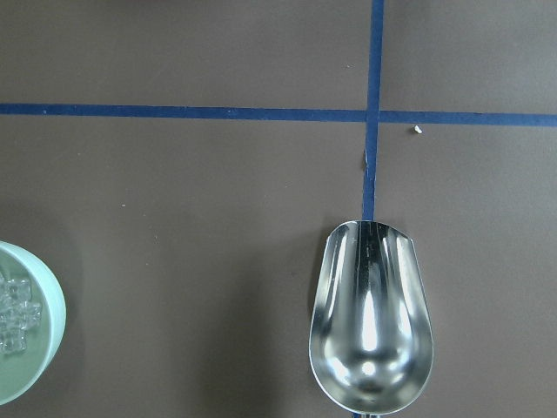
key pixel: no key visible
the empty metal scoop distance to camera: 32.5 cm
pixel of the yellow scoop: no yellow scoop in this image
